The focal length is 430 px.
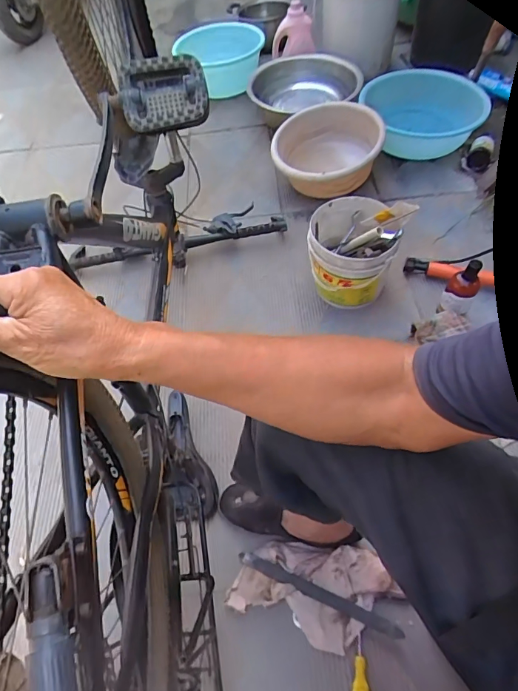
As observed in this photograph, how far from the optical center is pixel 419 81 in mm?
1452

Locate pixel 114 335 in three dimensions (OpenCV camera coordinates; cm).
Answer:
(-10.0, -0.7, 29.9)

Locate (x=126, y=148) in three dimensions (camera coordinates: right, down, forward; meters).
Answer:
(-0.250, -0.373, 0.821)

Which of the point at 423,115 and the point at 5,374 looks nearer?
the point at 5,374

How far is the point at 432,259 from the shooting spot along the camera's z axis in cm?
112.2

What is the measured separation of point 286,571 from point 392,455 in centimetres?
47.6

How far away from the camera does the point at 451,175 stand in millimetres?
1305

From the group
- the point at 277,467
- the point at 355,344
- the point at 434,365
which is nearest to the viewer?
the point at 434,365

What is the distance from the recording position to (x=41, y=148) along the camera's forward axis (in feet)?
5.30

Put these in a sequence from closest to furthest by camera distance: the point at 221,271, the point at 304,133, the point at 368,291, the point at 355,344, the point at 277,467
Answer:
the point at 355,344 < the point at 277,467 < the point at 368,291 < the point at 221,271 < the point at 304,133

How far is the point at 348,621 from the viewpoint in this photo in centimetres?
70.9

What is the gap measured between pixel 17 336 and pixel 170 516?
1.529 ft

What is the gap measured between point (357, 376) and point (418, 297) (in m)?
0.81

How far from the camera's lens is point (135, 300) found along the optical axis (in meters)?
1.19

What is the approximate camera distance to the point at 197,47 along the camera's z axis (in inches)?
65.13

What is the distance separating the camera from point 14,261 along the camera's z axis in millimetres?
396

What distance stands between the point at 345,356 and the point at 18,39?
266.2 centimetres

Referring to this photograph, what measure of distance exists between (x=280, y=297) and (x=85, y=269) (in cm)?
54.7

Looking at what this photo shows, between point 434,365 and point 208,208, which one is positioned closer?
point 434,365

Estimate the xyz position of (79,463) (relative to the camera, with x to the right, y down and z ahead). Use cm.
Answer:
(-14.5, 9.5, 35.0)

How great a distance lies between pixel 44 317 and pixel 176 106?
308 mm

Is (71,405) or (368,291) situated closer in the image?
(71,405)

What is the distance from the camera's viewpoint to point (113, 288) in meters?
1.18
